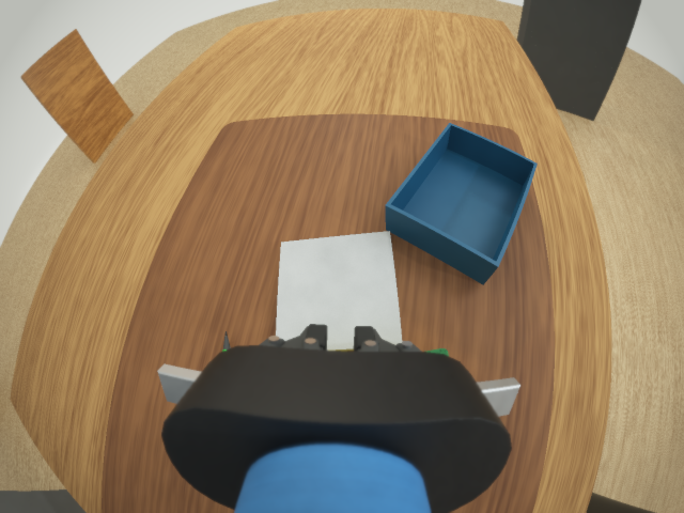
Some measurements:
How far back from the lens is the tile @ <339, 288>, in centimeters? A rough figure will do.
22cm
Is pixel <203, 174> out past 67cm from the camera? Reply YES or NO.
NO
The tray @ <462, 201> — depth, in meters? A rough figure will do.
0.24m
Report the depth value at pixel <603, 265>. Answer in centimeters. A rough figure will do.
20cm
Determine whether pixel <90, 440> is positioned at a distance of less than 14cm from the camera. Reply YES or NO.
NO
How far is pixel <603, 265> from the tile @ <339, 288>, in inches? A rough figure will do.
10in
